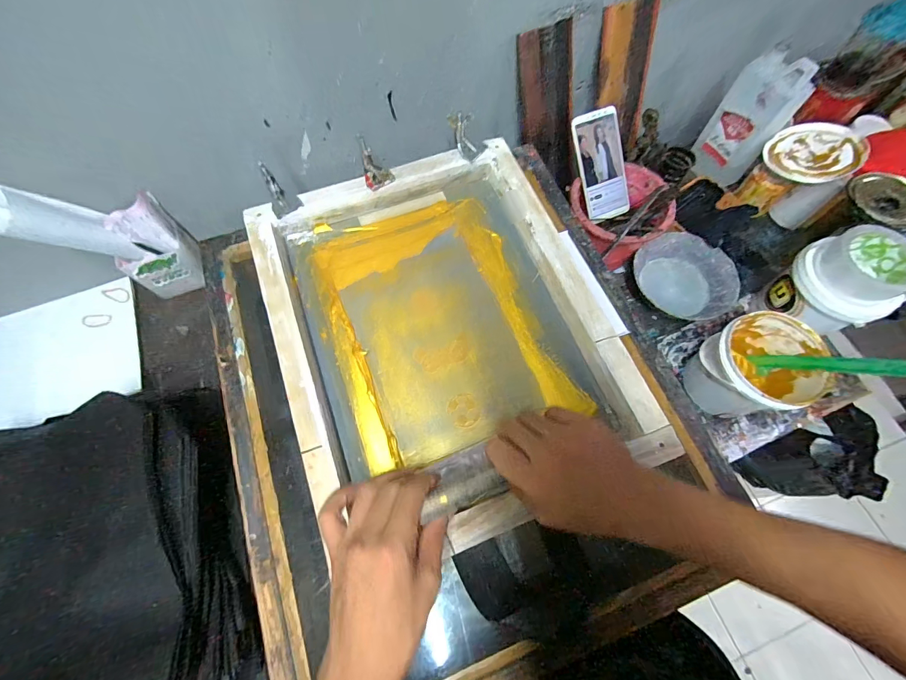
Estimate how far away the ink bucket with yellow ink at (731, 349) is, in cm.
54.4
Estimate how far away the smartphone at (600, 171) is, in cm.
60.0
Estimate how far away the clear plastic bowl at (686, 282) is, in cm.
64.5
